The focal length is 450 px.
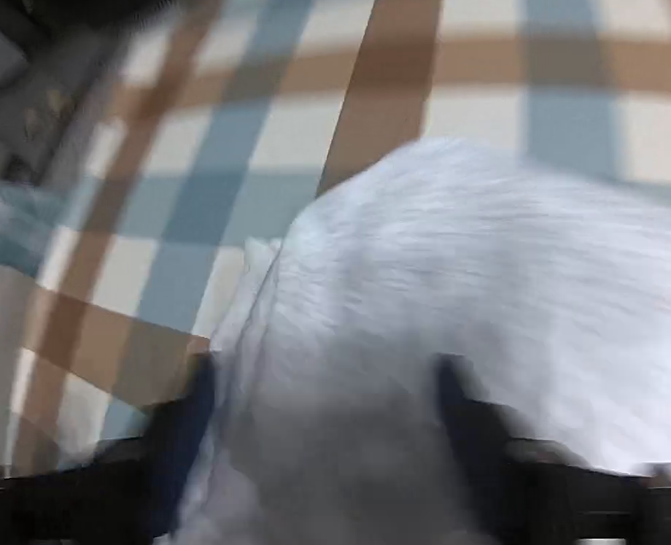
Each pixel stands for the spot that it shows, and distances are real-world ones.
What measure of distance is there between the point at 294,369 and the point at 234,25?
35.5 centimetres

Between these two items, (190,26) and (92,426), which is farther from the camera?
(190,26)

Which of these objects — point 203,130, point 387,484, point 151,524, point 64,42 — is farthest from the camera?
point 64,42

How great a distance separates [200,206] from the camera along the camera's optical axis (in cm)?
31.9

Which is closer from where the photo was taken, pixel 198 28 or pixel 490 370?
pixel 490 370

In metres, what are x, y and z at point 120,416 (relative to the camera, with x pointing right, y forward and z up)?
(-0.150, 0.280, -0.103)

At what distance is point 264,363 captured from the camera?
0.219m

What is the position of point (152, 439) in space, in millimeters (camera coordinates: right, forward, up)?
(-36, 79, -33)

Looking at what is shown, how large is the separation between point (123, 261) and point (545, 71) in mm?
338

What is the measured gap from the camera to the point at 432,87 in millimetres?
278

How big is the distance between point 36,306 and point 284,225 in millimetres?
265

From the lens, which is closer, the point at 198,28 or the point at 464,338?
the point at 464,338

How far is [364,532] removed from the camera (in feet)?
0.568

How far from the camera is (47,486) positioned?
2.51 inches

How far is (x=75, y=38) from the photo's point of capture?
5.867 feet

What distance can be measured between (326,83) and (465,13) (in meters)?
0.123

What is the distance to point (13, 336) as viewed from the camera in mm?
342

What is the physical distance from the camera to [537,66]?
9.90 inches

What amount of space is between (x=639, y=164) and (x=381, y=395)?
0.186 m

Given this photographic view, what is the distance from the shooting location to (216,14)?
418 mm

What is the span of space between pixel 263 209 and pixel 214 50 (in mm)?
211

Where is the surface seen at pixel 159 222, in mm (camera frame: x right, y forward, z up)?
(-137, 330, 38)

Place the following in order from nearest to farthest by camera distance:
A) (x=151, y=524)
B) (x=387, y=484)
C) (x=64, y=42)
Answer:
1. (x=151, y=524)
2. (x=387, y=484)
3. (x=64, y=42)
